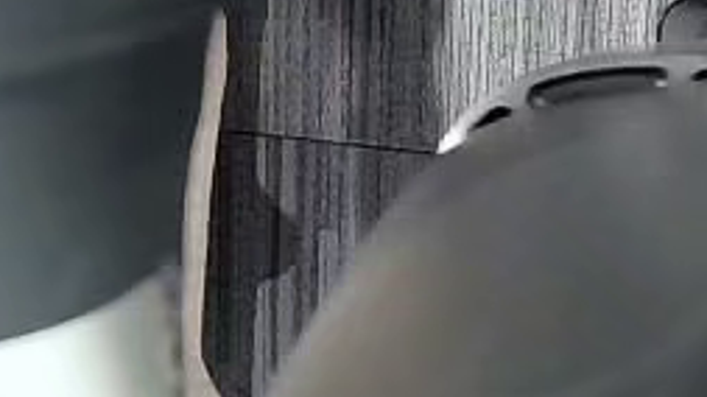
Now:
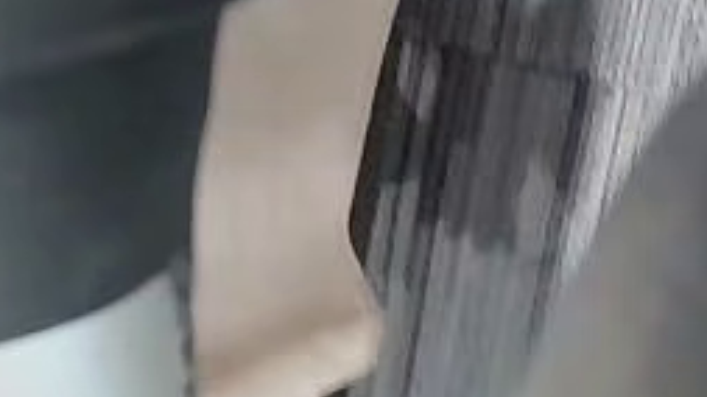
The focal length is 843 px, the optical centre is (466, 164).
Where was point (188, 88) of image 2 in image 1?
on the gripper
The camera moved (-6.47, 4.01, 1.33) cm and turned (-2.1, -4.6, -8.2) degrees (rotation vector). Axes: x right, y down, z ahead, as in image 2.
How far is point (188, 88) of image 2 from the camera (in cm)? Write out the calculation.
Match in image 1: it moves with the camera, so can't triangulate
Depth by eye: about 6.3 cm
